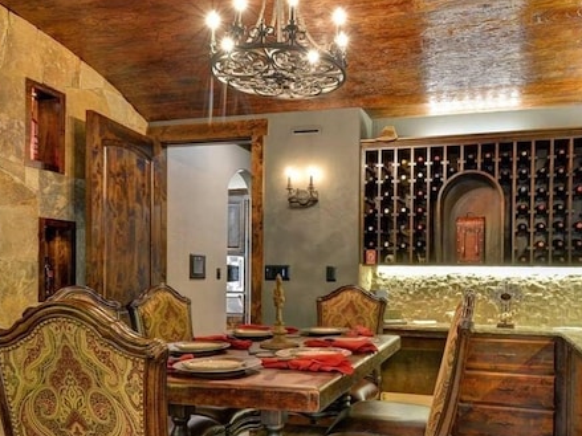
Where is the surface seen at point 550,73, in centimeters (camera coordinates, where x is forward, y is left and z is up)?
(366, -187, 104)

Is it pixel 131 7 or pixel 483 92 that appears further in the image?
pixel 483 92

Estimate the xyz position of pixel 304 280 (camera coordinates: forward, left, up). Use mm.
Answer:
(4412, -116, -523)

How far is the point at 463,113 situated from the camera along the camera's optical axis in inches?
176

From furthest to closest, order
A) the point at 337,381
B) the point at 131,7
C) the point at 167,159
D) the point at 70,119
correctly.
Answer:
the point at 167,159
the point at 70,119
the point at 131,7
the point at 337,381

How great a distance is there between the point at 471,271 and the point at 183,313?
2.36m

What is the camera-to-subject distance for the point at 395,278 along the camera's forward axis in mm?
4489

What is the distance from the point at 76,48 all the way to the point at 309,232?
7.20 ft

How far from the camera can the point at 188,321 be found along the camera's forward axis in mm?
3423

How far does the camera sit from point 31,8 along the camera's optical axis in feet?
11.4

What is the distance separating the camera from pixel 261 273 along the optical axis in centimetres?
455

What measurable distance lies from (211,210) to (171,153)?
0.93 meters

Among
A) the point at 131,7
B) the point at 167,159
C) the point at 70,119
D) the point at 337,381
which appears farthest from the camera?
the point at 167,159

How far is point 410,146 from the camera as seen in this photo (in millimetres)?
4296

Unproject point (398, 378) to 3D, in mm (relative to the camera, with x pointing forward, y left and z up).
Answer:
(4286, -893, -1334)

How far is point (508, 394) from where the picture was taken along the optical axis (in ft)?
11.4

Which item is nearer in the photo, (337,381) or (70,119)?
(337,381)

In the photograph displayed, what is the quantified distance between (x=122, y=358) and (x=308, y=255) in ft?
9.98

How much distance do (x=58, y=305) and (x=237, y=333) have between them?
1.59 m

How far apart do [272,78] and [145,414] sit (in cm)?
171

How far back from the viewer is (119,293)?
4.00m

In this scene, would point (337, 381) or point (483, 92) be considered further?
point (483, 92)

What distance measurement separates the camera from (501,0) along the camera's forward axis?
115 inches
